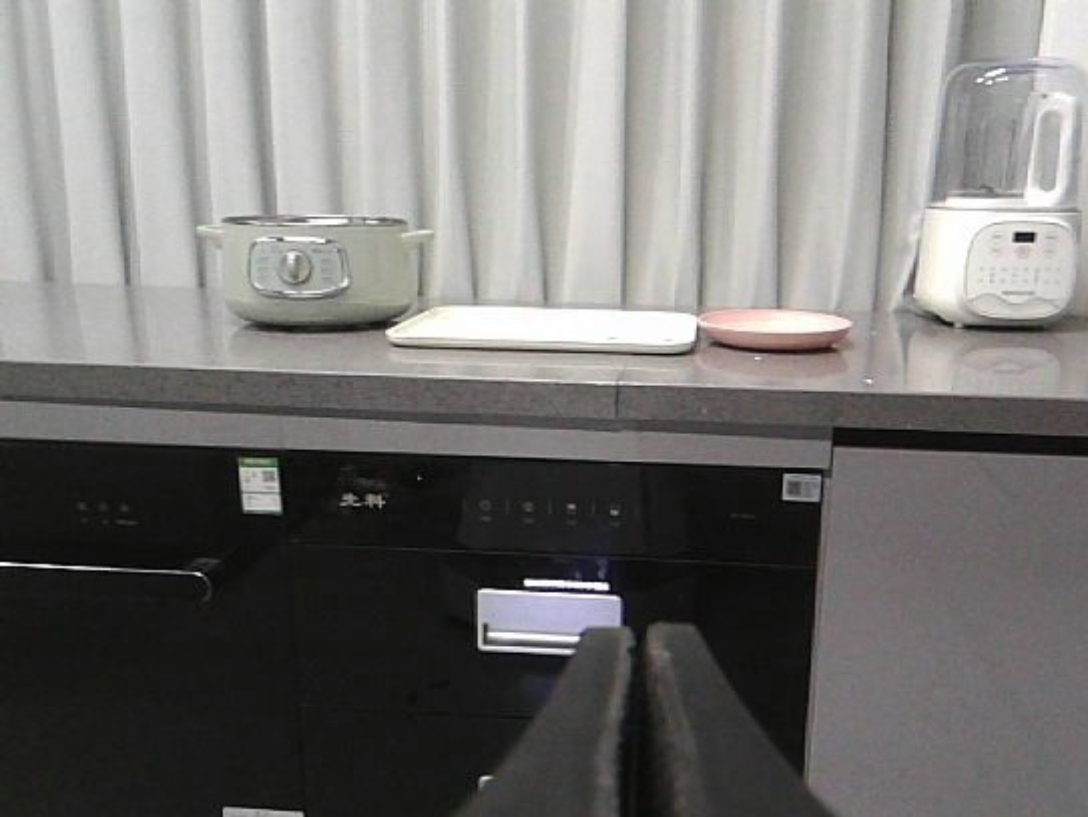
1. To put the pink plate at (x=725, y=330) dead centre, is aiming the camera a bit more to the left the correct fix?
no
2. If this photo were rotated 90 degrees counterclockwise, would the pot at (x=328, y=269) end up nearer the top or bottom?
bottom
